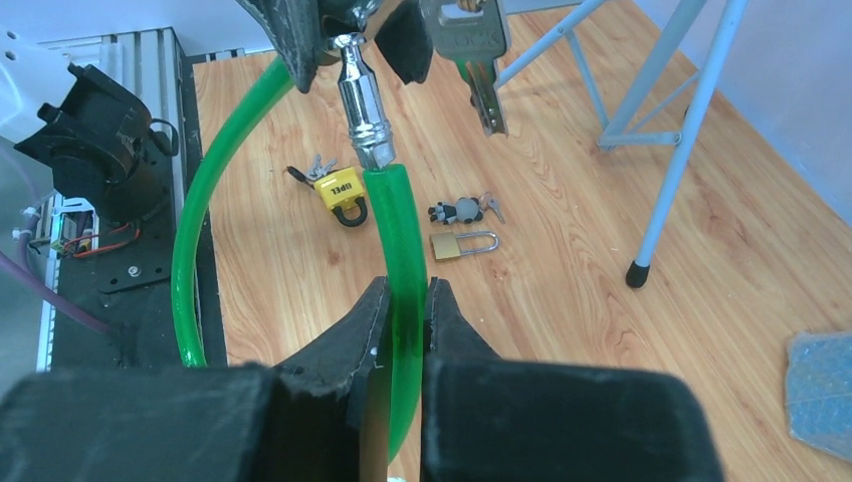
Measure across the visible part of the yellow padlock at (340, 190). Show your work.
Physical size ≈ 6.4 cm
Edge pixels: (331, 172), (358, 225)
Size in pixels = √((358 - 331)² + (225 - 172)²) = 59 px
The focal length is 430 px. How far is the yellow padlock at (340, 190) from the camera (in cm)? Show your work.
Distance = focal length × physical size / size in pixels = 430 × 6.4 / 59 = 46.6 cm
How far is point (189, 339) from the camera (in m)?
0.209
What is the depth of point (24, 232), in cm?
42.8
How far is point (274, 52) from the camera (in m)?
0.605
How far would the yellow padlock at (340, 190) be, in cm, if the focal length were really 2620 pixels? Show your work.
Distance = focal length × physical size / size in pixels = 2620 × 6.4 / 59 = 284.2 cm
